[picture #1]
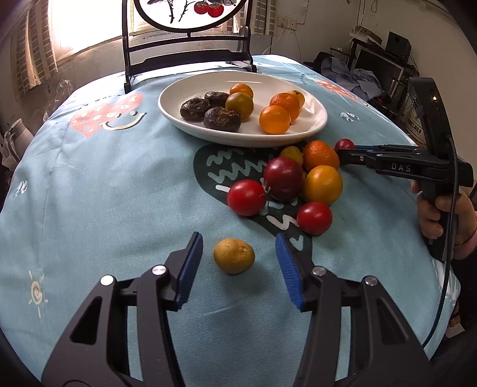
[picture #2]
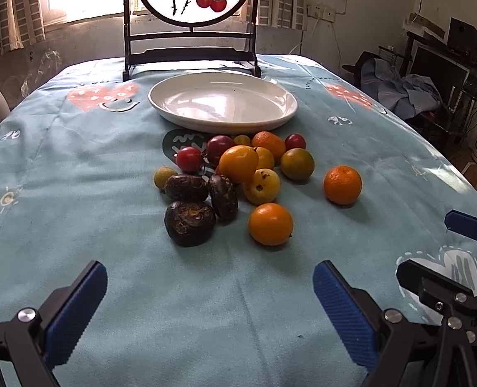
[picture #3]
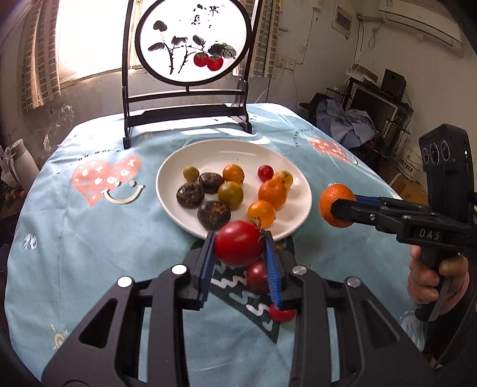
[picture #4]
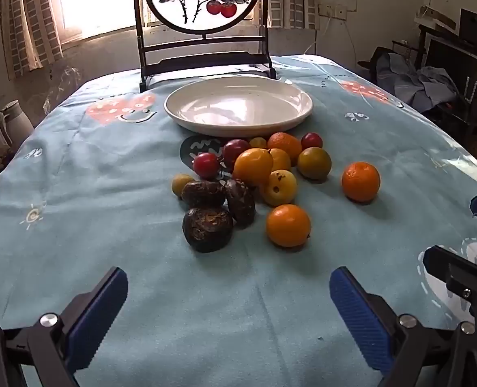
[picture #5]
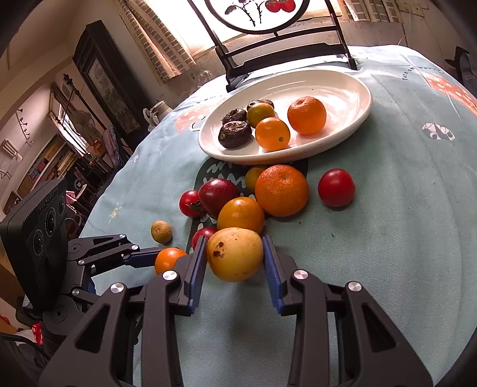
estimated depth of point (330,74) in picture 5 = 23 cm
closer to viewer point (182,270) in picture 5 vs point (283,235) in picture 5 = point (182,270) in picture 5
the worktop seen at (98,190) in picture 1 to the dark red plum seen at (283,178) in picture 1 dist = 18 cm
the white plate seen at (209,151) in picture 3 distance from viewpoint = 37 cm
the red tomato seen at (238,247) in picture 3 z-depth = 10 cm
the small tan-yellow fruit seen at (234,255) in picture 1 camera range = 11 cm
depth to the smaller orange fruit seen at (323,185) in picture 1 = 15 cm
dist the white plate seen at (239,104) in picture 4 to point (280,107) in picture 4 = 8 cm
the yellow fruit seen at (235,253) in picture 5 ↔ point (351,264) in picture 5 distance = 8 cm
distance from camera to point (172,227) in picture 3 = 24 cm
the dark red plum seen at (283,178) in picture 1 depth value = 15 cm
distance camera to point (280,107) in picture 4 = 44 cm
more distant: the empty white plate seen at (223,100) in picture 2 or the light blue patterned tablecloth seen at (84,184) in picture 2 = the empty white plate
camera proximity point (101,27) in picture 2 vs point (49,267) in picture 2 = point (49,267) in picture 2
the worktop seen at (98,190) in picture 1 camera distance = 15 cm
